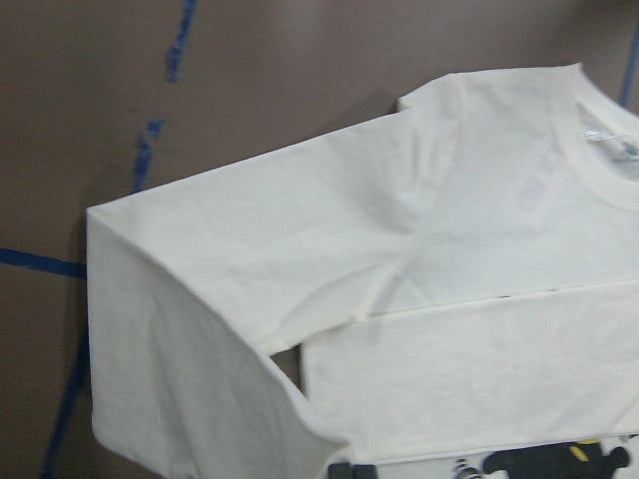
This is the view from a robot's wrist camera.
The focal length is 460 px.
Compare the depth of the spot at [396, 223] and the spot at [614, 181]. Which is farther? Return JSON.
Answer: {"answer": "spot at [614, 181]"}
Kindly provide the distance between the spot at [382, 268] and the spot at [56, 124]. Measure in centimeters. A rough figure will do. Return JSON.
Answer: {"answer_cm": 26}
The spot at [490, 205] is how far from the camera? Measure in centimeters. A rough figure will do. Return JSON.
Answer: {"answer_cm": 40}
I'm trying to tell which is farther from the camera, the spot at [443, 303] or the spot at [56, 124]. Return JSON.
Answer: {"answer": "spot at [443, 303]"}
How far off is the spot at [382, 268] from whoever took this picture? Measure in centimeters. A rough figure will do. Return JSON.
Answer: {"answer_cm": 37}
Distance of the spot at [397, 169] from the lens? Measure in centimeters. A rough figure will do. Return JSON.
Answer: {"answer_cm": 38}
Taking depth into account, what's the distance between the spot at [614, 181] and the spot at [397, 169]? Measure in centimeters. A rough figure will do. Return JSON.
Answer: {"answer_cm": 22}
